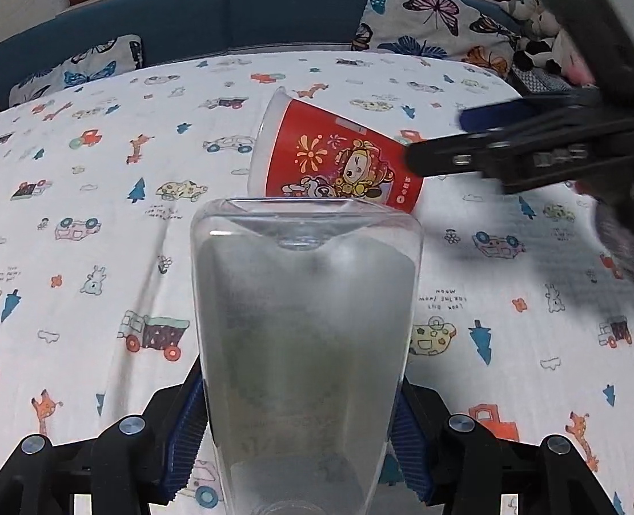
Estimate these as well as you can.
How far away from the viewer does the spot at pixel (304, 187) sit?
23.4 centimeters
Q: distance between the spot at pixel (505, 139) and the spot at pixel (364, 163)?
11.5 centimeters
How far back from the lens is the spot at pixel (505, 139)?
12.3 centimeters
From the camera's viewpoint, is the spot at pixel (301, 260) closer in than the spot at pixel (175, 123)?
yes
